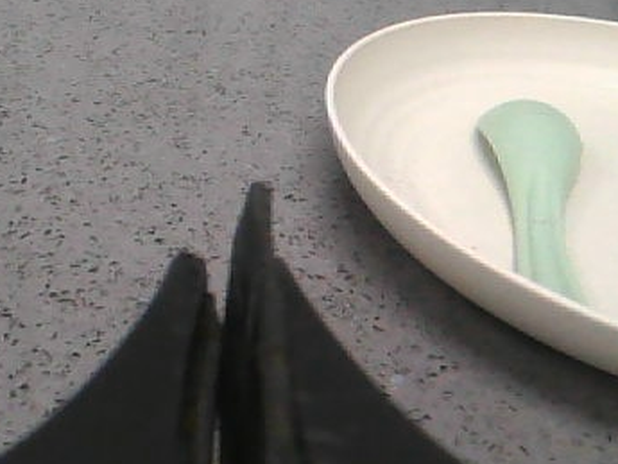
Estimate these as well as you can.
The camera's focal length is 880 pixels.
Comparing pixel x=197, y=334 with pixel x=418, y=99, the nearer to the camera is pixel x=197, y=334.
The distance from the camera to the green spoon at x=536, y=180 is 12.1 in.
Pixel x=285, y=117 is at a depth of 13.4 in.
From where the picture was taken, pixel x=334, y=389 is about 3.4 in away.
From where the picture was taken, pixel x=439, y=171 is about 12.5 in away.
